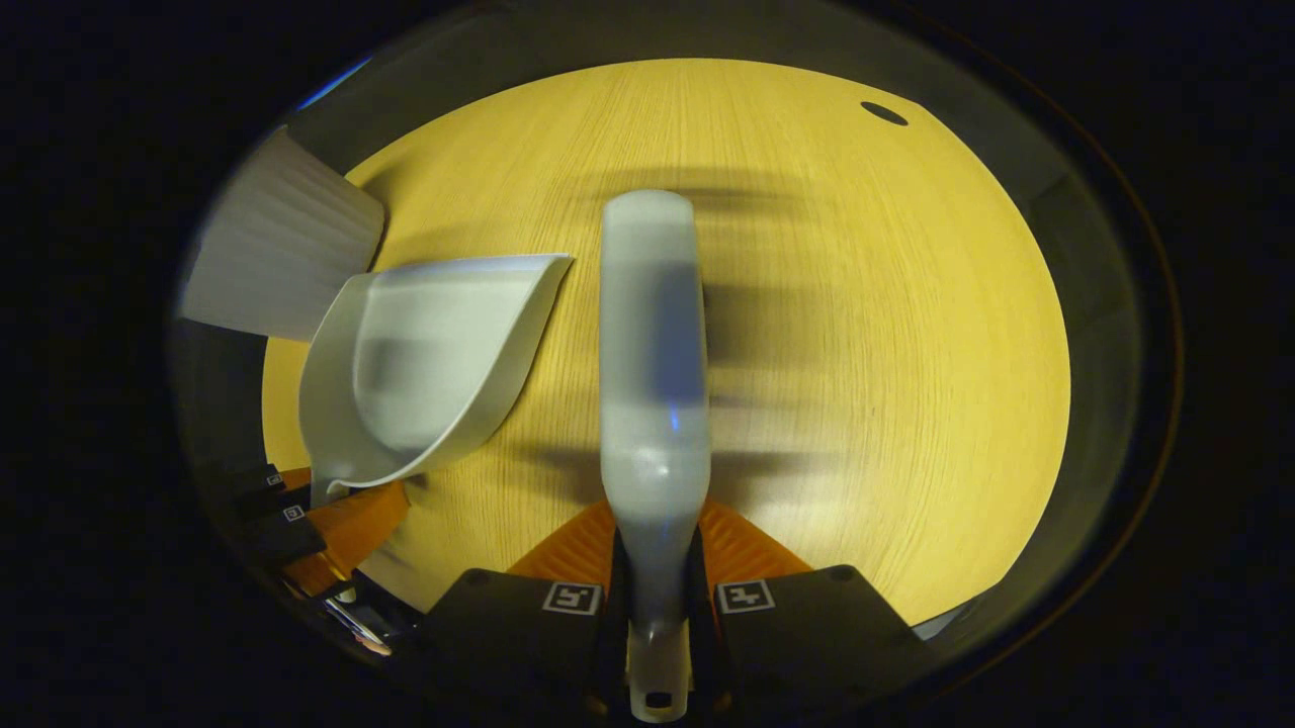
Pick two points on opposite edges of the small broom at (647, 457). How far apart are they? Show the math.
Actual size ≈ 3.6 cm
Edges: (601, 457), (710, 457)
Size in the image = 710 - 601 = 109 px
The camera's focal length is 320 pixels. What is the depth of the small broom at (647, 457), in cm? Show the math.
Distance from the camera = focal length · actual size / size in the image = 320 · 3.6 / 109 = 10.6 cm
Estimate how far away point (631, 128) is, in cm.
18.2
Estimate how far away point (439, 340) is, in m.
0.178
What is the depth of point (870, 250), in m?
0.147
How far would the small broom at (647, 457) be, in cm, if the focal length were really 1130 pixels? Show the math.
Distance from the camera = focal length · actual size / size in the image = 1130 · 3.6 / 109 = 37.3 cm
